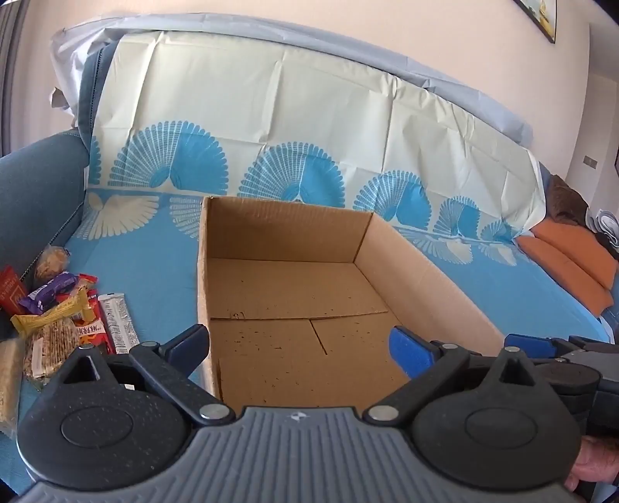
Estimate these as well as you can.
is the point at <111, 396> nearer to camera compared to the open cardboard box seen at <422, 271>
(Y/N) Y
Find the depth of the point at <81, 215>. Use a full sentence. The depth at the point at <81, 215> is 46.8cm.
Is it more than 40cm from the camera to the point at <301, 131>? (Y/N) Y
